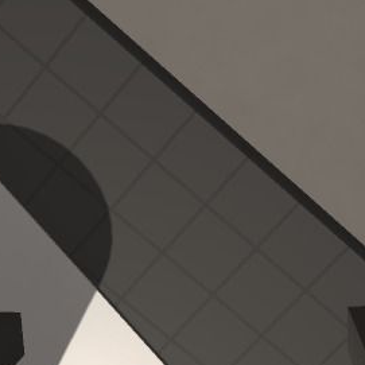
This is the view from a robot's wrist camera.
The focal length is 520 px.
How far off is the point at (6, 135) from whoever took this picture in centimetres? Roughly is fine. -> around 25 centimeters
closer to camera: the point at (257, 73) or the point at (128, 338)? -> the point at (128, 338)
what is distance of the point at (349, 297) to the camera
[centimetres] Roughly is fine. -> around 24 centimeters
